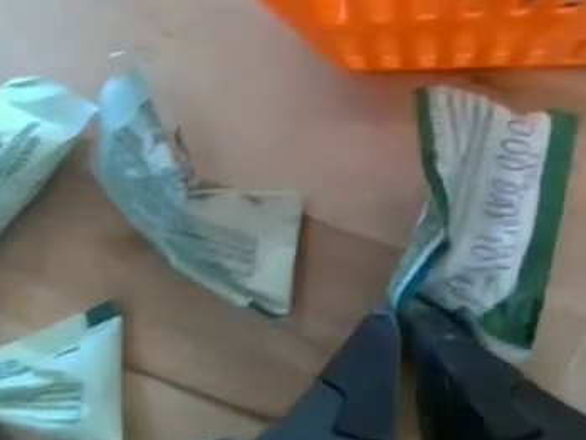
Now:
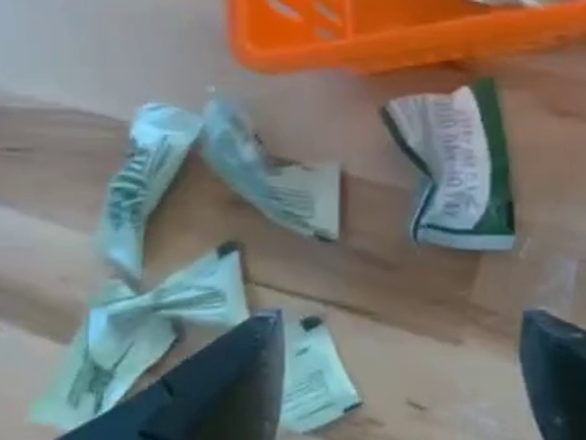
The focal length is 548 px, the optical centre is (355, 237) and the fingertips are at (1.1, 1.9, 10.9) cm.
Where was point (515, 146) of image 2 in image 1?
[570, 206]
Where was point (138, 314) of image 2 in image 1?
out of view
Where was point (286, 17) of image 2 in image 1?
out of view
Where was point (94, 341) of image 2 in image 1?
out of view
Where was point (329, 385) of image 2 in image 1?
out of view
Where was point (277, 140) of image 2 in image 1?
[213, 159]
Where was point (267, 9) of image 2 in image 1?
out of view
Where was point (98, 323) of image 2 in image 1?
out of view
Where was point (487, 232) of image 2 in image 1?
[498, 335]
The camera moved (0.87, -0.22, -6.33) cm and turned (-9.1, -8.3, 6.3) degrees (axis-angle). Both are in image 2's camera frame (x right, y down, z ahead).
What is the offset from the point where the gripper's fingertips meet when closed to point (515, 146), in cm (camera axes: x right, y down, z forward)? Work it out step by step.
Match in image 1: (570, 206)
Lens distortion: small
Corrected for the turn = (570, 206) rotated by (9.1, 8.3, -6.3) degrees = (665, 81)
Parallax in x = 665 - 515 = 150 px
Pixels from centre = 665 - 355 = 310 px
Depth = (focal length * move right - pixels from centre * move ahead) / parallax = (548 * 0.87 - 310 * (-6.33)) / 150 = (476.76 - (-1962.3)) / 150 = 2439.06 / 150 = 16.3 cm
Right of the camera = (x - centre x) * depth / focal length = (515 - 355) * 16.3 / 548 = 4.8 cm
Down from the camera = (y - centre y) * depth / focal length = (146 - 237) * 16.3 / 548 = -2.7 cm
From the fingertips = (right, down, depth) - fingertips = (4.8, -2.7, 16.3) - (1.1, 1.9, 10.9) = (3.7, -4.6, 5.4) cm
Between the fingers? no
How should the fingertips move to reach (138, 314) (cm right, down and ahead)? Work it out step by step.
Match in image 1: out of view, so can't triangulate
Depth ~ 18.7 cm
Right of the camera = (x - centre x) * depth / focal length = (138 - 355) * 18.7 / 548 = -7.4 cm
Down from the camera = (y - centre y) * depth / focal length = (314 - 237) * 18.7 / 548 = 2.6 cm
From the fingertips = (right, down, depth) - fingertips = (-7.4, 2.6, 18.7) - (1.1, 1.9, 10.9) = (-8.5, 0.7, 7.8) cm
Between the fingers? no
